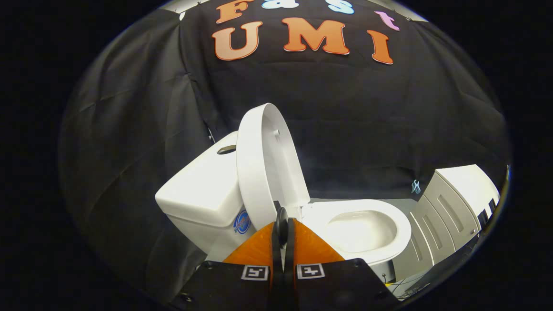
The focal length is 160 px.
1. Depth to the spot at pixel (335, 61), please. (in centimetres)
70.8 cm
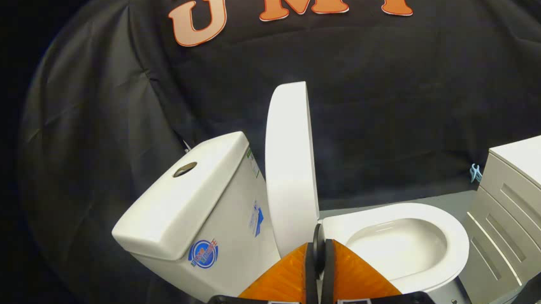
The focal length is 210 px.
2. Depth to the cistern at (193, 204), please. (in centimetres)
25.8 cm
